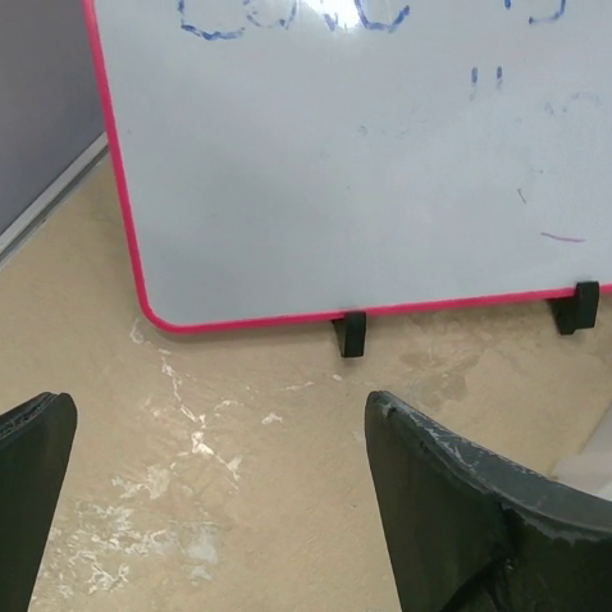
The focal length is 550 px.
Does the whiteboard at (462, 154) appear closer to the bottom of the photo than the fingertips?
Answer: no
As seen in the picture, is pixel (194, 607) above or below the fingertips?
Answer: below
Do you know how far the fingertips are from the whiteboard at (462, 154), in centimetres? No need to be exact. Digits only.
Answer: 24
